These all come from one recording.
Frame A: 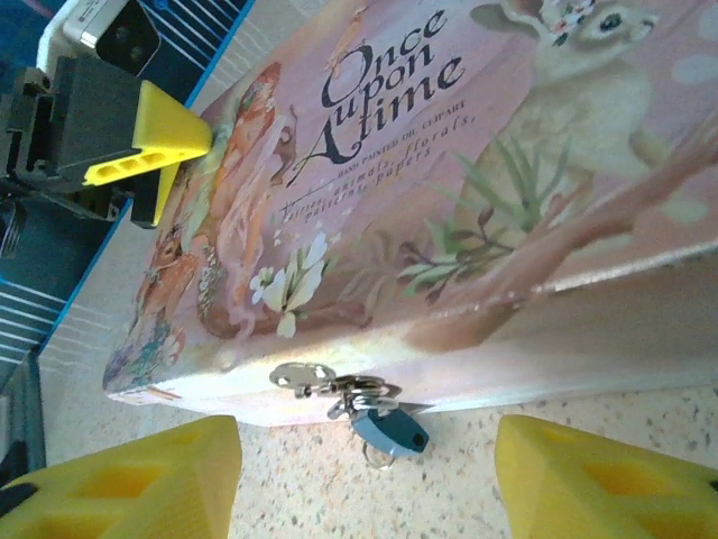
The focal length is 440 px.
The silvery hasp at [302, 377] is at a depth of 13cm.
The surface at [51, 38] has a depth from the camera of 25cm.
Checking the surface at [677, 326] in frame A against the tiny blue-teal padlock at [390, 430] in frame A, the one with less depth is the surface at [677, 326] in frame A.
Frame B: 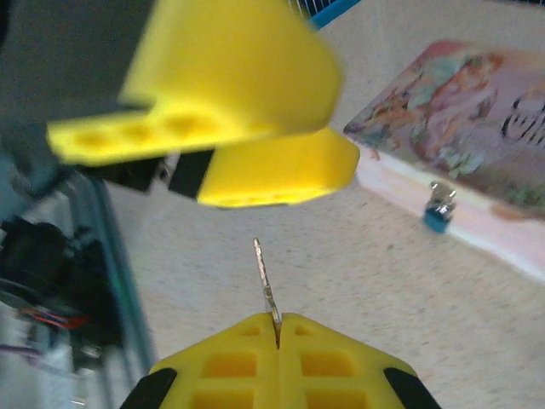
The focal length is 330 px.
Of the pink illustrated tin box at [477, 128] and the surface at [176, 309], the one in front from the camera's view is the pink illustrated tin box at [477, 128].
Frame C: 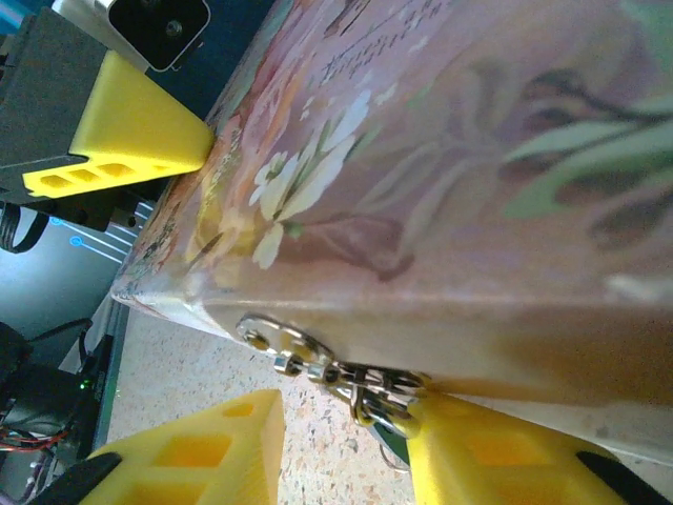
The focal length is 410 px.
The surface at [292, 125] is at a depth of 9cm.
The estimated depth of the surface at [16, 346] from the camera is 40cm.
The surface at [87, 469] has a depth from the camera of 6cm.
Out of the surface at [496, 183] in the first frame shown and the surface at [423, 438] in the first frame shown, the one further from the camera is the surface at [423, 438] in the first frame shown.
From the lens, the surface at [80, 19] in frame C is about 18cm away.
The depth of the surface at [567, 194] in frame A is 8cm.
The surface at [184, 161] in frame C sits 13cm from the camera.
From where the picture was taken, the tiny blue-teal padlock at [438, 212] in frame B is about 31cm away.
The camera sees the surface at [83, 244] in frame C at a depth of 67cm.
